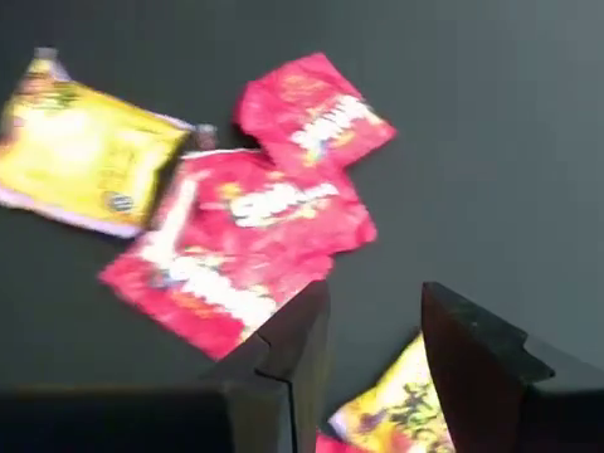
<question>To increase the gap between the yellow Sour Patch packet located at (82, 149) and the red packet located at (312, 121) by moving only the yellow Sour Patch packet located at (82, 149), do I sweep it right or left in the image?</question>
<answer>Left</answer>
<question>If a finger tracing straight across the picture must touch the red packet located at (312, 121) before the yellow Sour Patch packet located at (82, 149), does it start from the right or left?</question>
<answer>Right</answer>
